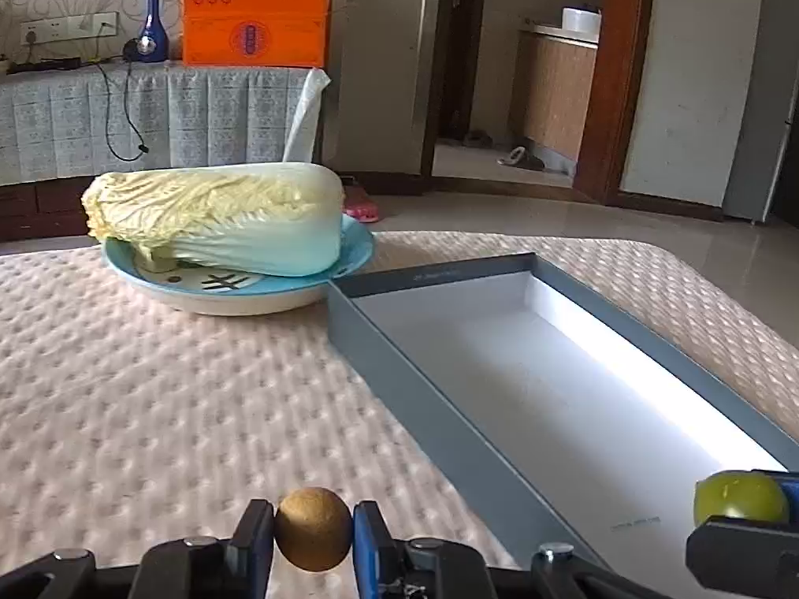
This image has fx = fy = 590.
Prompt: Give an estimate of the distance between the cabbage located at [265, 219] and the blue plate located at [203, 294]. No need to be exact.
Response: Best guess: 8 cm.

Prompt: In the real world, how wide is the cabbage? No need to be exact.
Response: Roughly 7 cm.

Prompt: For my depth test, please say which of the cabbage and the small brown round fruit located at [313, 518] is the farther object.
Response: The cabbage is farther.

